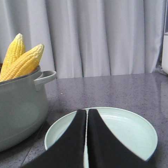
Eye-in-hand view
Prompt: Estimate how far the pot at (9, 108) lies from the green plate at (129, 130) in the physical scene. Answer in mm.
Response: In the real scene, the green plate at (129, 130) and the pot at (9, 108) are separated by 226 mm, point to point.

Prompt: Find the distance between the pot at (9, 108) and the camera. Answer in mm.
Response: The distance between the lens and the pot at (9, 108) is 300 mm.

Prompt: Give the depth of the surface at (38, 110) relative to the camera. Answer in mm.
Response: The depth of the surface at (38, 110) is 359 mm.

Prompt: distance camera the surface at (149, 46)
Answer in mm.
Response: The camera is separated from the surface at (149, 46) by 754 mm.

